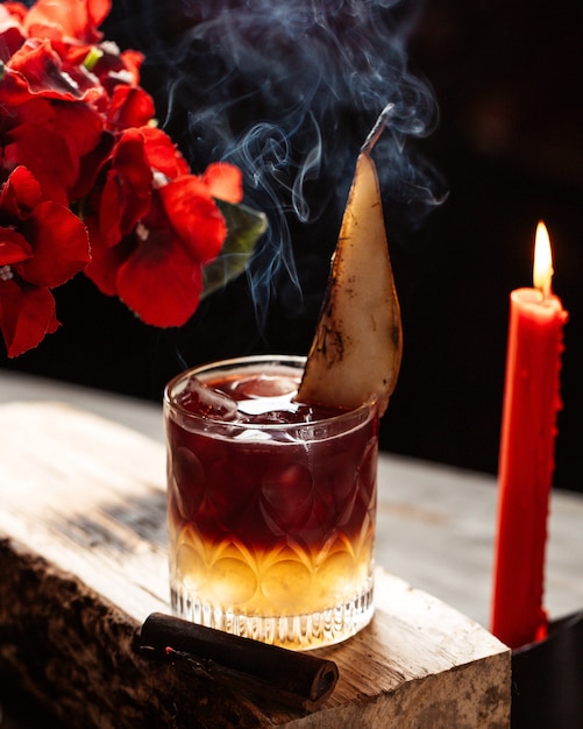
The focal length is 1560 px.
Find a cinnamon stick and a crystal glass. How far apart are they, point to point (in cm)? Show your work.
Cinnamon stick: at (240, 662), depth ≈ 57.4 cm
Crystal glass: at (269, 505), depth ≈ 58.8 cm
Difference across the image ≈ 5.7 cm
Depth difference = 58.8 − 57.4 = 1.4 cm
Straight-line distance = √(difference across the image² + depth difference²) = √(5.7² + 1.4²) = 5.9 cm
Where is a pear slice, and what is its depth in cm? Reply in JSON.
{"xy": [358, 304], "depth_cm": 59.8}
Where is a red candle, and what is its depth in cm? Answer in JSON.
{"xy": [526, 453], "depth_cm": 64.6}
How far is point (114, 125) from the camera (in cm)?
60.3
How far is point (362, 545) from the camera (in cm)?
61.8
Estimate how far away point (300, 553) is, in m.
0.596
